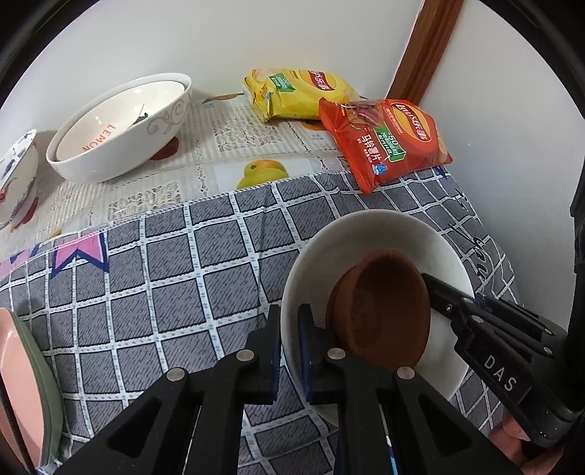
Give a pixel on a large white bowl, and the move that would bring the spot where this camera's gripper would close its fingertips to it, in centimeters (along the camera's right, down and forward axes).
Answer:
[120, 127], offset (-23.6, -21.3, 8.1)

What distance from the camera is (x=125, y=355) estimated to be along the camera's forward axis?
4.71 inches

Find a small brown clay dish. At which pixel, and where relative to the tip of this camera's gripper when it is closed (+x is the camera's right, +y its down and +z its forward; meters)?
(384, 306), offset (0.058, -0.003, -0.005)

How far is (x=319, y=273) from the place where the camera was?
120mm

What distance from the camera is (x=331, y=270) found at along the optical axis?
0.410ft

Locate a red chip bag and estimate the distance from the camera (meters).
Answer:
[388,140], 0.199 meters

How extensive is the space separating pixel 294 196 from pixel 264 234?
0.047m

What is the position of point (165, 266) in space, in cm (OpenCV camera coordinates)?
(-9.4, 0.9, 15.4)

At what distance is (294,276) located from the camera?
0.329 feet

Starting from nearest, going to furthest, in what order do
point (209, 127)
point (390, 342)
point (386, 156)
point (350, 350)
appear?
point (350, 350) → point (390, 342) → point (386, 156) → point (209, 127)

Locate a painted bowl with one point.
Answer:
[15, 175]

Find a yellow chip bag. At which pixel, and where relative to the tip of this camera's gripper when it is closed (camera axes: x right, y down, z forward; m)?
[296,92], offset (0.009, -0.237, 0.098)

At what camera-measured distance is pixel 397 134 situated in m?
0.206

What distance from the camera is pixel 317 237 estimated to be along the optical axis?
109 mm

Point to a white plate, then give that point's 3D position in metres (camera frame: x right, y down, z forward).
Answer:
[369, 234], at (0.048, -0.012, 0.129)

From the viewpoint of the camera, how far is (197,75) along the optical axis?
0.804 ft

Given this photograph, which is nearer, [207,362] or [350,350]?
[350,350]

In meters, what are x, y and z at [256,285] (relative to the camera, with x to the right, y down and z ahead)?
(-0.023, 0.022, 0.160)

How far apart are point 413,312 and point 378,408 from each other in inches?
3.36

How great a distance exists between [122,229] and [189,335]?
112mm

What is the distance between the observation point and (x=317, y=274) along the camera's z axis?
11.9 centimetres

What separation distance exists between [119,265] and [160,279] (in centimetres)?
4.5

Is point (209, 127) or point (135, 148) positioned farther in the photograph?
point (209, 127)
